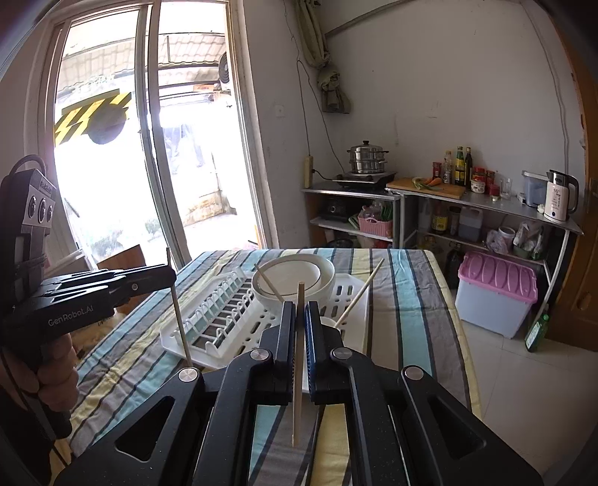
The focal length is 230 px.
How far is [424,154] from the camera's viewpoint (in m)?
1.32

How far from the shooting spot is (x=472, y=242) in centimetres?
115.0

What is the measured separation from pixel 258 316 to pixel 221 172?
3.14 metres

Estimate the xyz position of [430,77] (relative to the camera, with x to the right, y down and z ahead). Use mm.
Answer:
(898, -1164, 1017)

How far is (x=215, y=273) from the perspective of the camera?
2.076ft

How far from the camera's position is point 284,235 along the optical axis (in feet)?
5.47

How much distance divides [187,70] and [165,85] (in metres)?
0.37

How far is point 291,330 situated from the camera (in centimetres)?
9.7

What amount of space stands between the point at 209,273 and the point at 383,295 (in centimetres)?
47.0

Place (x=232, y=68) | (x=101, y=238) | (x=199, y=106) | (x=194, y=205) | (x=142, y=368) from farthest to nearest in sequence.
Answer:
(x=194, y=205)
(x=199, y=106)
(x=232, y=68)
(x=101, y=238)
(x=142, y=368)

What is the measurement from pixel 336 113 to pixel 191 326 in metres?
1.87

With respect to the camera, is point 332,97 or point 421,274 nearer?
point 421,274

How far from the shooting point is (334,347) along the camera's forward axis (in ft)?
0.28

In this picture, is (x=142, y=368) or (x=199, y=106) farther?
(x=199, y=106)

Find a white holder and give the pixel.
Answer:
(331,323)

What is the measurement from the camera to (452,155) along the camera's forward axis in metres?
1.17

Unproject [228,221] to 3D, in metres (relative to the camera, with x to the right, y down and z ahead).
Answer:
(-1.030, -0.445, 3.359)

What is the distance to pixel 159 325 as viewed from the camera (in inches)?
17.24
